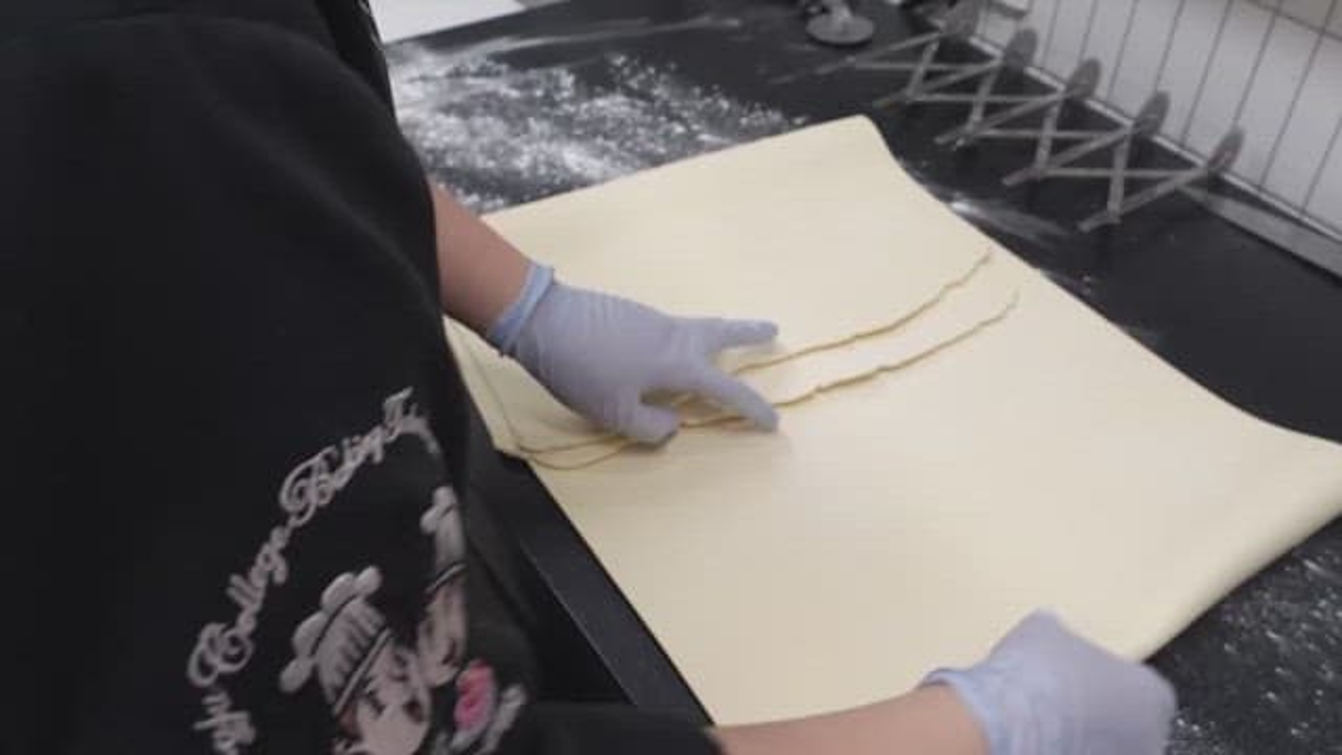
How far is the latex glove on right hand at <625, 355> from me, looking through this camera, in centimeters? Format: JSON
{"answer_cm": 100.7}
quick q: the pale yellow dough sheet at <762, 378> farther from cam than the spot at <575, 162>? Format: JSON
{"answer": false}
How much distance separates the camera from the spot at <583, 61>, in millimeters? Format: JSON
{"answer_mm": 1358}
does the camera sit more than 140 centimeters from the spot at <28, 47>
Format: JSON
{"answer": false}
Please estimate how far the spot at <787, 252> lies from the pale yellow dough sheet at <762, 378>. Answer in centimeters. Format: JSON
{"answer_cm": 12.6}
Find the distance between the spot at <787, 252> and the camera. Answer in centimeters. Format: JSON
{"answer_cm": 114.6}
